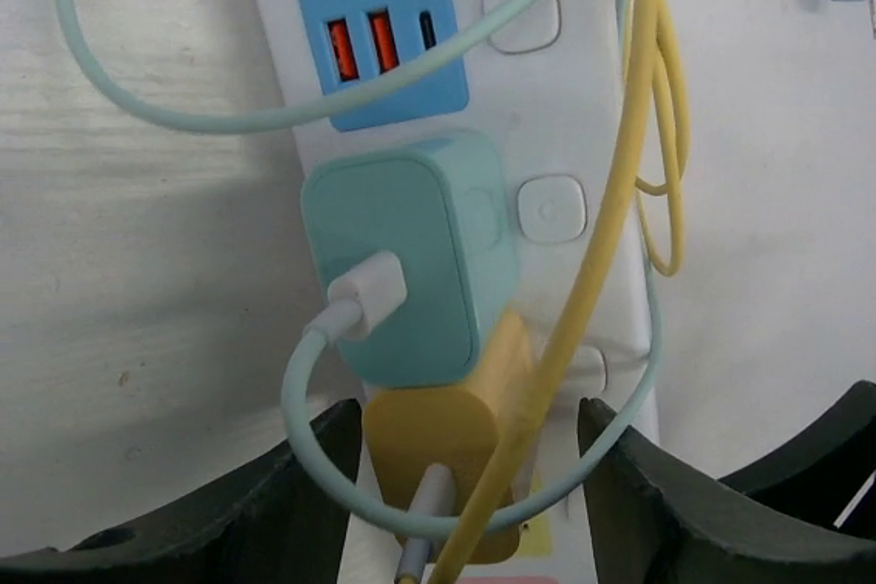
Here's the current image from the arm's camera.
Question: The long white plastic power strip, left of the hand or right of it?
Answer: right

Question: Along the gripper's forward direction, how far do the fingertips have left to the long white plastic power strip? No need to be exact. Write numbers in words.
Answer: four centimetres

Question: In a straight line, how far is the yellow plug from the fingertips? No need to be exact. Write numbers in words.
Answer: four centimetres

